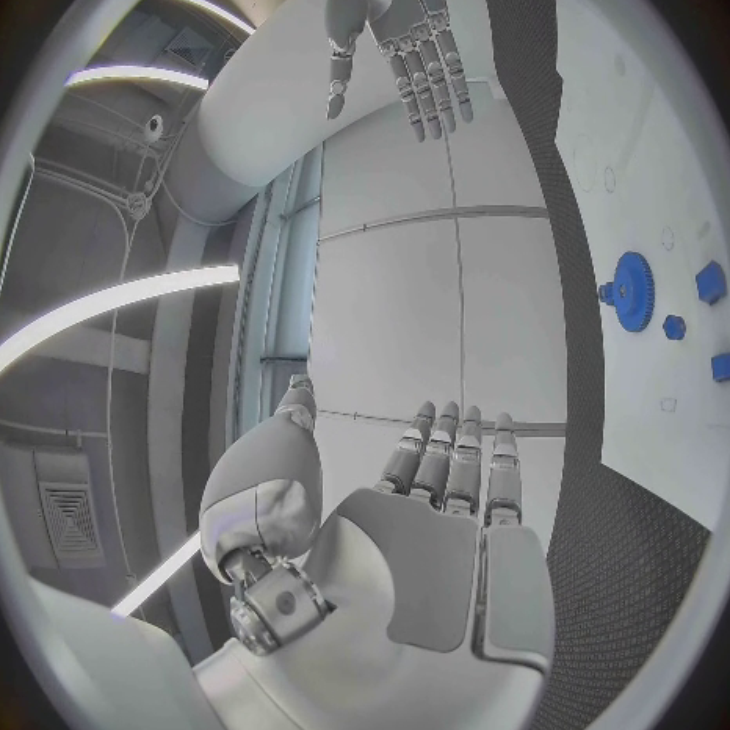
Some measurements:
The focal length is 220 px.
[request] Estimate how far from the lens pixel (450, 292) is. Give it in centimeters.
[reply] 96.5 cm
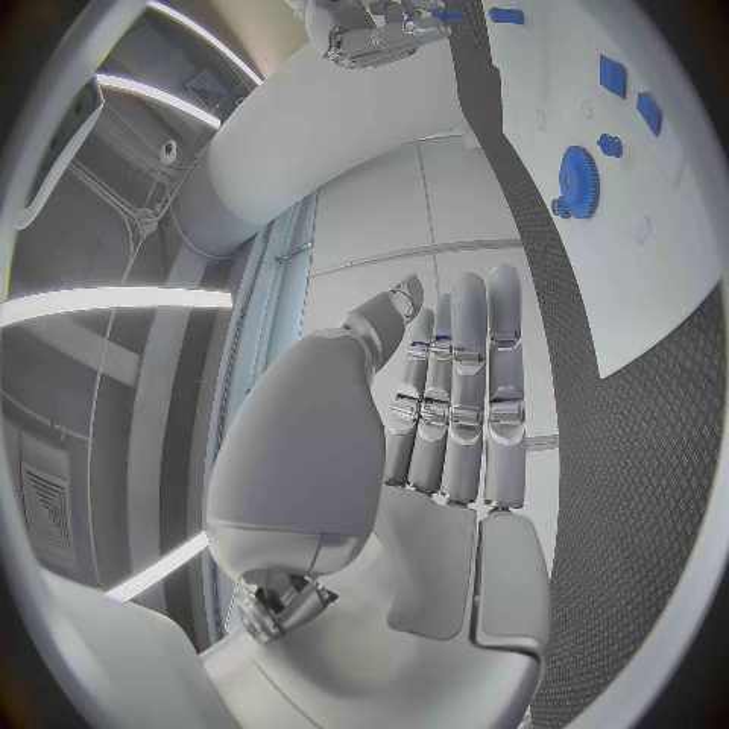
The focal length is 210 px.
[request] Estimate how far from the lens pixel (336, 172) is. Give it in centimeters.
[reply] 128.0 cm
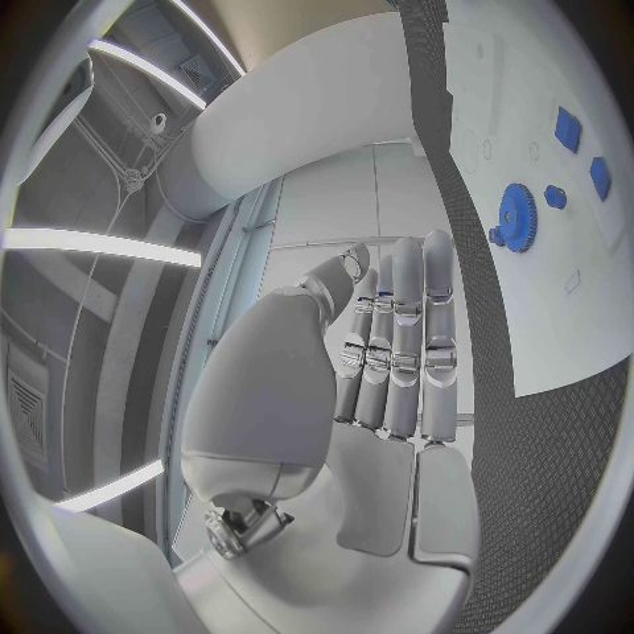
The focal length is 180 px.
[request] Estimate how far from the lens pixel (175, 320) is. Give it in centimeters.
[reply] 145.9 cm
